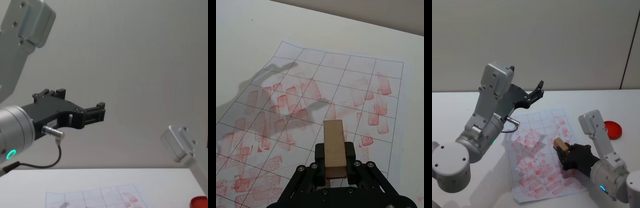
Looking at this photo, what's the depth of the stamp @ (334, 137) in cm?
17.1 centimetres
Looking at this photo, what's the depth of the spot at (295, 107) in cm?
26.7 centimetres
Looking at this photo, what's the depth of the spot at (240, 174) in cm?
22.8 centimetres
Looking at this photo, what's the depth of the spot at (239, 47) in cm?
34.6 centimetres
